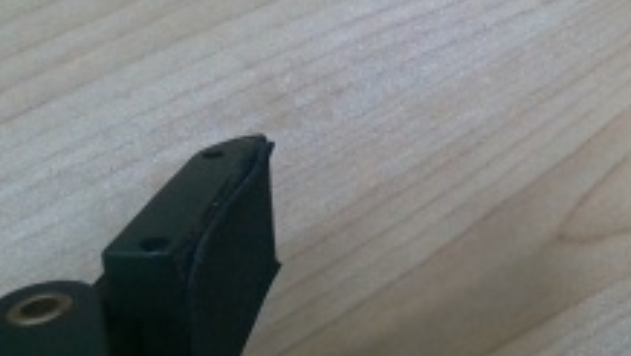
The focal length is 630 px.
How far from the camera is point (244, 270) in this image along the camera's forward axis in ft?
0.282

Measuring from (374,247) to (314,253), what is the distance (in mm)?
12

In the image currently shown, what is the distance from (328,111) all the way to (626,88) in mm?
65

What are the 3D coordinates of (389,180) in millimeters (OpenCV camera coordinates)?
(15, 1, 126)

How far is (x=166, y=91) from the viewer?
0.132 metres

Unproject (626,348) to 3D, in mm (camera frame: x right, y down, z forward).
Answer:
(60, 33, 114)

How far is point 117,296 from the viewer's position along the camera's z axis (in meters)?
0.070

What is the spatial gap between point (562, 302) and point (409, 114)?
0.048m

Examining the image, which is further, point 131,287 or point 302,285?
point 302,285

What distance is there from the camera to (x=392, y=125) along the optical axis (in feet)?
0.422

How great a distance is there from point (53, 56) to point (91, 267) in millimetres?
45

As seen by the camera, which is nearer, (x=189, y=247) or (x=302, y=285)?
(x=189, y=247)

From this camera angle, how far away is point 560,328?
0.382 feet

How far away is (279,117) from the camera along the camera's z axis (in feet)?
0.427

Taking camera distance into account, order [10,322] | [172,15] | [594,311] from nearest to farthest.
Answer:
[10,322], [594,311], [172,15]

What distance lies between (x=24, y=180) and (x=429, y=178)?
7.8 cm

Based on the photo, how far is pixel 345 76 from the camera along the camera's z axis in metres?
0.132

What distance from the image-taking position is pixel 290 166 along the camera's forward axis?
127 mm

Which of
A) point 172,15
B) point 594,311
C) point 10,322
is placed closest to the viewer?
point 10,322

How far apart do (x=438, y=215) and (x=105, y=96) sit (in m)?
0.071

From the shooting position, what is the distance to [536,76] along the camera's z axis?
130 mm

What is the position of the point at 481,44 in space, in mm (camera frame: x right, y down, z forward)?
(36, -29, 133)
